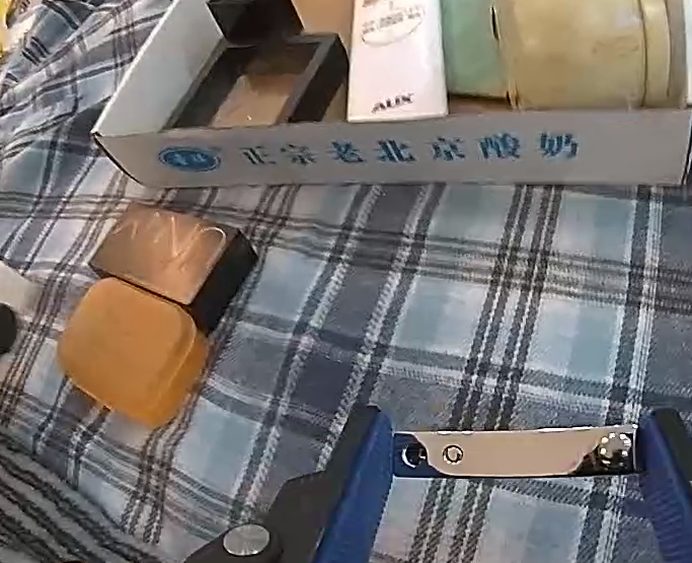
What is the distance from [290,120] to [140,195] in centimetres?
9.1

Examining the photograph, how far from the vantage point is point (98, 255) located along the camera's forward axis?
24.3cm

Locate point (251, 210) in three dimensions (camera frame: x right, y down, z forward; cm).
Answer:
(-3.9, -2.8, 25.0)

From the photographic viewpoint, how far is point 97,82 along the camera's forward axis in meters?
0.347

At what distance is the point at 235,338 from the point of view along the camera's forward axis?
0.216 metres

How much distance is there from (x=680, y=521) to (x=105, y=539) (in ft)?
0.544

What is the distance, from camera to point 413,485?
166 millimetres

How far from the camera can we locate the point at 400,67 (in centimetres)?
23.4

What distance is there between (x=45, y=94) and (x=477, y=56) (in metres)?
0.270

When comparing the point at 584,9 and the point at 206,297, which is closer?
the point at 584,9

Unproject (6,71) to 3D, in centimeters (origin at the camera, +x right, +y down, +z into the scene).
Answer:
(-28.1, -15.6, 42.4)

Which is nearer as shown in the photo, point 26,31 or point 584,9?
point 584,9

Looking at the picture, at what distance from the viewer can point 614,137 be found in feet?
0.573

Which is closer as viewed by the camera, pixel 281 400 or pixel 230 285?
pixel 281 400

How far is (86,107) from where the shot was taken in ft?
1.117

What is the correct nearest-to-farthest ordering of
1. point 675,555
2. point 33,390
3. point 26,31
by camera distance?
1. point 675,555
2. point 33,390
3. point 26,31

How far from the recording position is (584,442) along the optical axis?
110 mm

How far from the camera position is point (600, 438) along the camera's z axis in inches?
4.31

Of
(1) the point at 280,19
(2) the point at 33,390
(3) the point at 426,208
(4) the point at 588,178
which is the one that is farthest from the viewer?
(1) the point at 280,19

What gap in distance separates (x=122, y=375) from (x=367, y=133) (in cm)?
11.6

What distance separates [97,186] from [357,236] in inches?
6.37

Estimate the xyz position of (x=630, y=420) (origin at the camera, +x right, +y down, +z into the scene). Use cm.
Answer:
(7.5, 3.8, 15.2)

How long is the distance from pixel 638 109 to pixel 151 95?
0.219 metres
